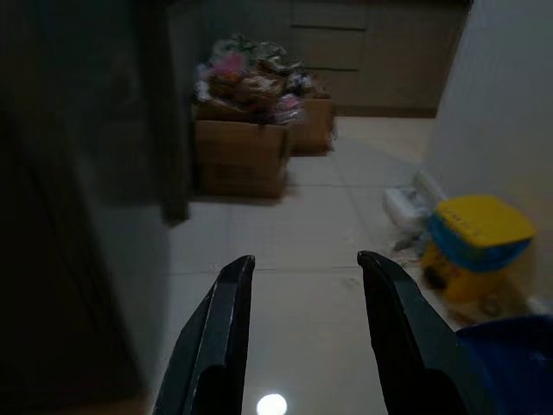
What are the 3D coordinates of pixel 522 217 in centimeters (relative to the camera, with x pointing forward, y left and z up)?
(98.8, -68.9, -3.6)

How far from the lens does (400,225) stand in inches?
51.63

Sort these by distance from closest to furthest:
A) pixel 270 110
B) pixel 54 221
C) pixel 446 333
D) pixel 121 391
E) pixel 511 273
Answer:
pixel 446 333 → pixel 54 221 → pixel 121 391 → pixel 511 273 → pixel 270 110

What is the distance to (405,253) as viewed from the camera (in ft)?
4.038

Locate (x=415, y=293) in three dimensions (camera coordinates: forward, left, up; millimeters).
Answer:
(83, -33, -21)

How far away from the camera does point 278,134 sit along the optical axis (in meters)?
1.328

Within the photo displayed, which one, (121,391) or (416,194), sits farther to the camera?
(416,194)

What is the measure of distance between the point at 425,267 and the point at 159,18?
1084 millimetres

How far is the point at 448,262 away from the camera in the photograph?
104.3 centimetres

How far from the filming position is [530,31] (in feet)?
3.153

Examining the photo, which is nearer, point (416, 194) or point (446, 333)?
point (446, 333)

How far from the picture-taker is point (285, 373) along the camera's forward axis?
0.870 metres

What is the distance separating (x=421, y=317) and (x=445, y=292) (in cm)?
113.4

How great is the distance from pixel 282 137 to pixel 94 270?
907 mm

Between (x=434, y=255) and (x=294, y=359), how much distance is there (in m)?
0.551

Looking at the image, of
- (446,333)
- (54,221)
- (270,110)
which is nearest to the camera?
(446,333)

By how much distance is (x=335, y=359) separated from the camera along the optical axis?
90.5cm

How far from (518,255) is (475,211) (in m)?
0.160

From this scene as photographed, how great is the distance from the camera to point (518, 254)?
0.922 m

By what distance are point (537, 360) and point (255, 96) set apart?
3.899ft

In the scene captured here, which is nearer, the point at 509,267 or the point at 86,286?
the point at 86,286

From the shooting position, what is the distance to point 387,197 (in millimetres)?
1434

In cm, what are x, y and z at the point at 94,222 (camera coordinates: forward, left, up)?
(54.2, 28.0, -2.8)
